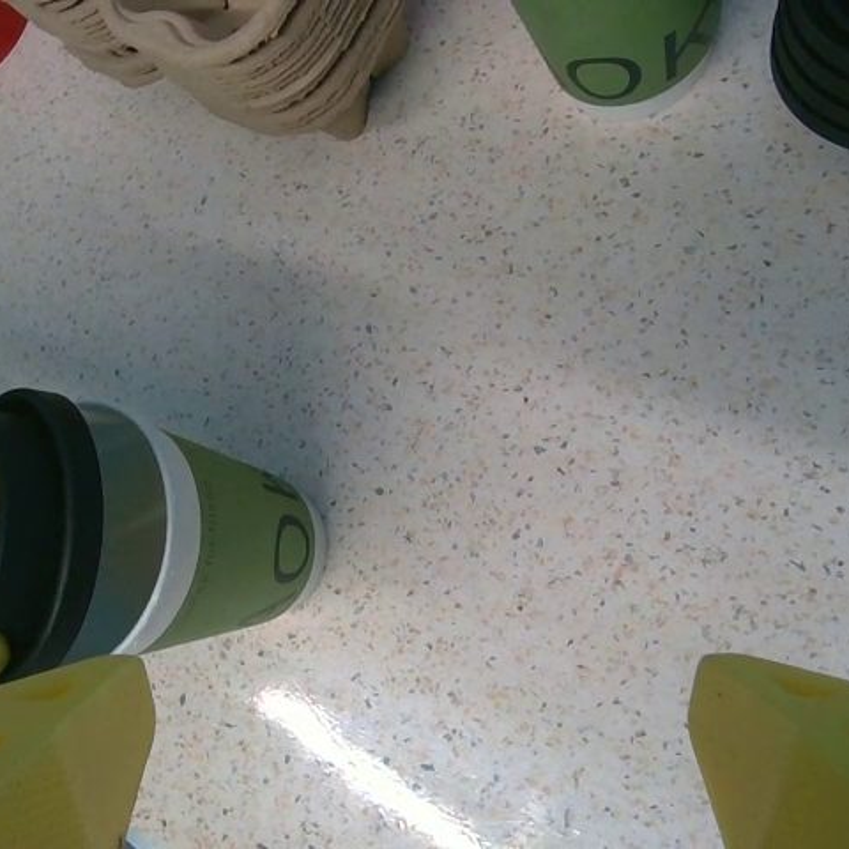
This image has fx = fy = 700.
Q: If we only count the gripper's forward direction, how far is the takeout coffee seen at (220, 542) from the fingertips (cm)? Answer in a sentence.
A: I'd say 11.3 centimetres.
Q: Horizontal alignment with the takeout coffee seen at (220, 542) requires moving which way, left or right? Tell me briefly.
A: Left, that's it.
